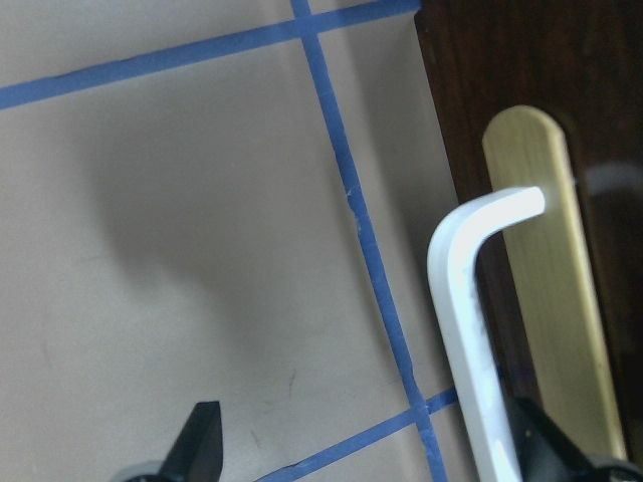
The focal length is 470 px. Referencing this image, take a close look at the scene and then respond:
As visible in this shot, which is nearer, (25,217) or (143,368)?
(25,217)

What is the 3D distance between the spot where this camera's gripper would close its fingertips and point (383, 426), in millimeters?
145

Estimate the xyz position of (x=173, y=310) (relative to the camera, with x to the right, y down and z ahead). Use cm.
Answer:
(-8.2, 3.7, 25.2)

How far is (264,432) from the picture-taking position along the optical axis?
0.271m

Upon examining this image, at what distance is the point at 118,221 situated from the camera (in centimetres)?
24.1

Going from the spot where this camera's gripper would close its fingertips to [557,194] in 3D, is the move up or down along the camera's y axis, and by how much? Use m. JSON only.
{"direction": "up", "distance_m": 0.076}

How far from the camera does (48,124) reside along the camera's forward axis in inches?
9.00

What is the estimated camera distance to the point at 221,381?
0.860 feet

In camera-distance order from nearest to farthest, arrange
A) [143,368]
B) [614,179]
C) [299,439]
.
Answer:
[614,179]
[143,368]
[299,439]

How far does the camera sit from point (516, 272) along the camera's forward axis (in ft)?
0.699

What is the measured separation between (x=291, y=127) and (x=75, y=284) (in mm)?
141

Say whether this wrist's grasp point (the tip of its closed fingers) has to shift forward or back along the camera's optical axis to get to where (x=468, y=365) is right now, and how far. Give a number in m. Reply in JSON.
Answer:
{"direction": "forward", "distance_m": 0.022}

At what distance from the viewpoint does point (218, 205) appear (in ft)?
0.831

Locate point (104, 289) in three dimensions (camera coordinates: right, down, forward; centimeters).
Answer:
(-11.4, 2.4, 24.2)

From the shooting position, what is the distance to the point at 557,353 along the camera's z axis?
0.661 feet

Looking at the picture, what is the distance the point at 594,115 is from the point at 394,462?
0.232 meters

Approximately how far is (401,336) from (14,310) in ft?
0.695

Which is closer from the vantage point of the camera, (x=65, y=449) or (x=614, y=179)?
(x=614, y=179)

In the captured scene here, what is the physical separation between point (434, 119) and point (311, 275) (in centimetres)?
12.0

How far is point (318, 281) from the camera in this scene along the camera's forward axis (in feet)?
0.893

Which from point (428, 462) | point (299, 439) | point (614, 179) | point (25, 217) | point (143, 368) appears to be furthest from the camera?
point (428, 462)

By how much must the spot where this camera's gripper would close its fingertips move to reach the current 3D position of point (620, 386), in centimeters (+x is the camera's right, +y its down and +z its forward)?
(10.1, -0.2, 1.8)

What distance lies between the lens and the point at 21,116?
22.5 cm

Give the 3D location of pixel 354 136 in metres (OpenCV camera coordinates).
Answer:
(0.017, -0.062, 0.271)

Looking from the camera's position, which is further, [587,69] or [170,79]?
[170,79]

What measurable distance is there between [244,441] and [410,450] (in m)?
0.107

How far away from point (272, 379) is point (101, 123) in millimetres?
166
